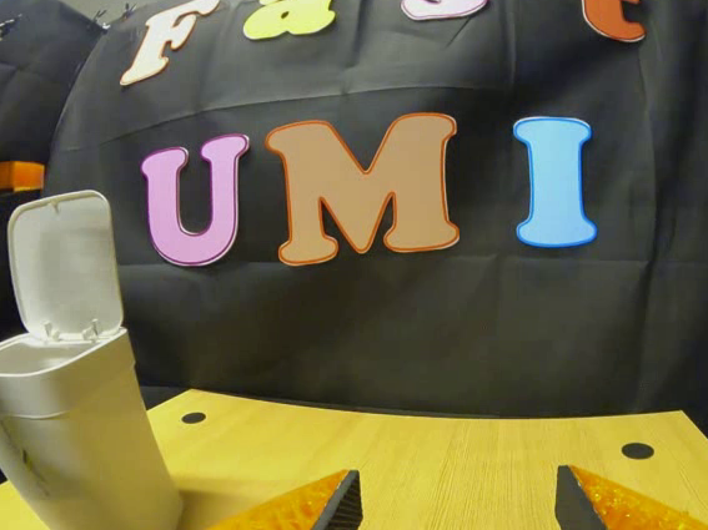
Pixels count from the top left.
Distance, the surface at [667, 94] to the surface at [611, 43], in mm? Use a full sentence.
As the crow flies, the surface at [667, 94] to the surface at [611, 43] is 171mm.
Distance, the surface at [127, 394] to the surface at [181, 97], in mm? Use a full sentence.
As the crow flies, the surface at [127, 394] to the surface at [181, 97] is 779mm.
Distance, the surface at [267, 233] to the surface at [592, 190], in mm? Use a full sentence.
As the crow flies, the surface at [267, 233] to the surface at [592, 190] is 622mm.
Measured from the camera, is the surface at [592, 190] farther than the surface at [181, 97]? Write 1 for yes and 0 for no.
0
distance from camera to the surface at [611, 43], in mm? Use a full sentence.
The surface at [611, 43] appears at a camera distance of 623mm.
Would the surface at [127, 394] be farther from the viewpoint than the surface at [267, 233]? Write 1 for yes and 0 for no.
0
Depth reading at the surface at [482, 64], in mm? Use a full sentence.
The photo places the surface at [482, 64] at a depth of 695mm.
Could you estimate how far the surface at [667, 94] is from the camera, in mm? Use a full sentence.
The photo places the surface at [667, 94] at a depth of 587mm.
